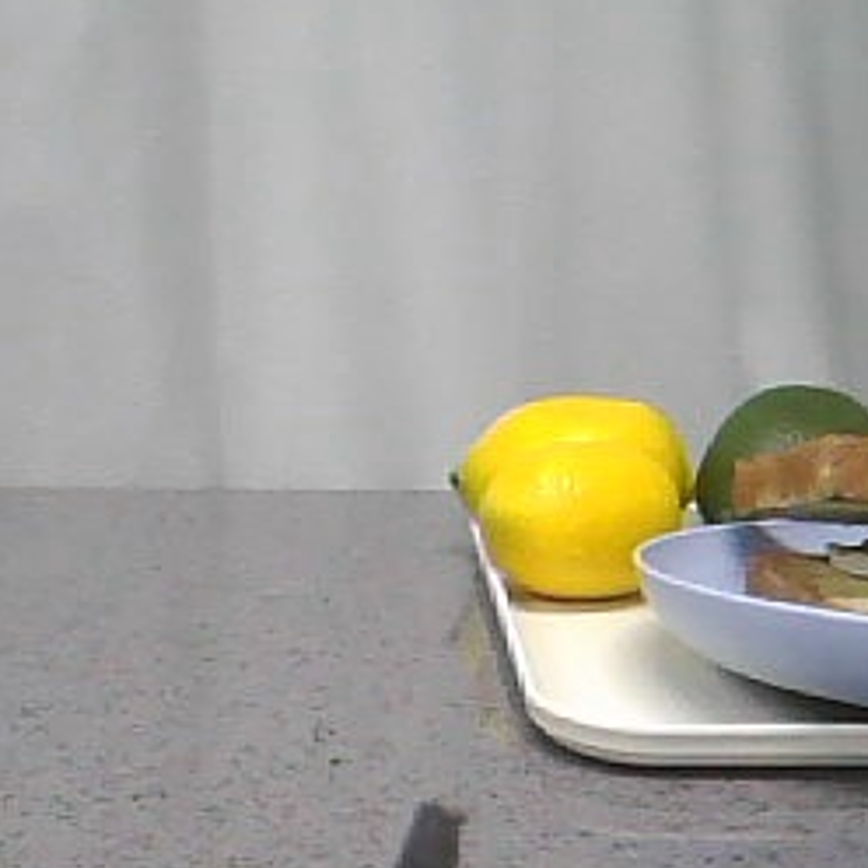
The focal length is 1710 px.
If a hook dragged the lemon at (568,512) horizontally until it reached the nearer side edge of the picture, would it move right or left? Right
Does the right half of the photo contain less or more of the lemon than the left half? More
